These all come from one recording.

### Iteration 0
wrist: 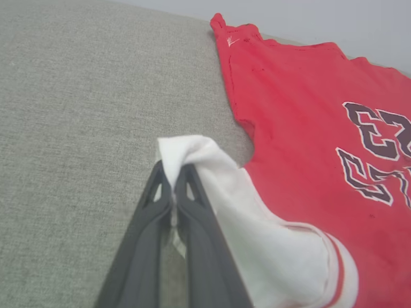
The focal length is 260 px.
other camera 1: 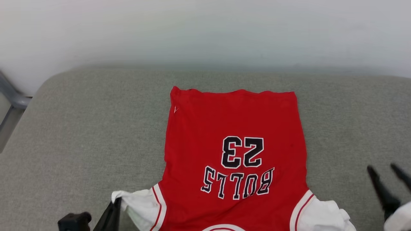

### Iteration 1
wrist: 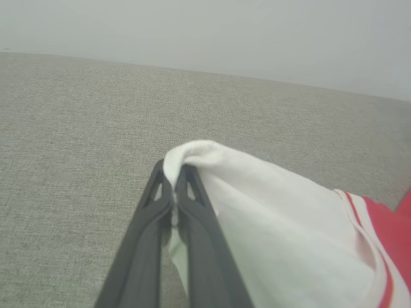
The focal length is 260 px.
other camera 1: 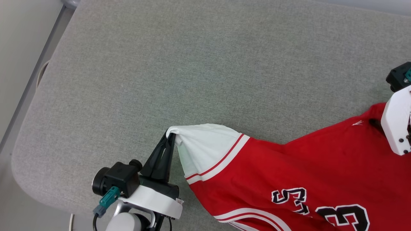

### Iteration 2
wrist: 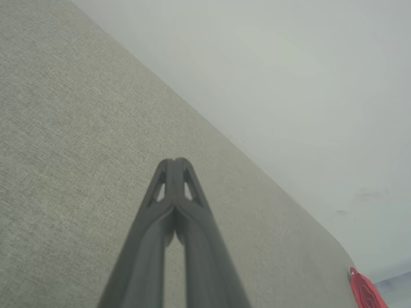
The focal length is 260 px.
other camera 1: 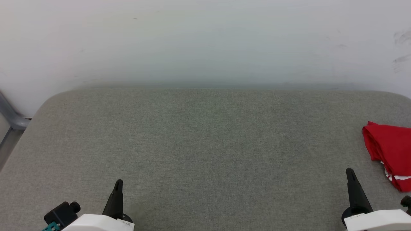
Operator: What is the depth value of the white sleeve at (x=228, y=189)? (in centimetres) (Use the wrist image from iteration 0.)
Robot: In camera coordinates, the white sleeve at (x=228, y=189) has a depth of 10.6 cm.
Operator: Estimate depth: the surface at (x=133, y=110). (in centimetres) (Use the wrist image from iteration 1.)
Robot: The surface at (x=133, y=110) lies at roughly 28.1 cm from the camera.
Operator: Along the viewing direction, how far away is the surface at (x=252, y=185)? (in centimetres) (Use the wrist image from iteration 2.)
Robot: The depth at the surface at (x=252, y=185) is 45.4 cm.
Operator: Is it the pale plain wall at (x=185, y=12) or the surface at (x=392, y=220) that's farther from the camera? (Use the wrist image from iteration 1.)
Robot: Between the pale plain wall at (x=185, y=12) and the surface at (x=392, y=220), the more distant from the lens is the pale plain wall at (x=185, y=12).
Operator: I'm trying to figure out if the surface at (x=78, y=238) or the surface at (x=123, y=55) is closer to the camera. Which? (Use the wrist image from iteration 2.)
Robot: Between the surface at (x=78, y=238) and the surface at (x=123, y=55), the one that comes first in depth is the surface at (x=78, y=238).
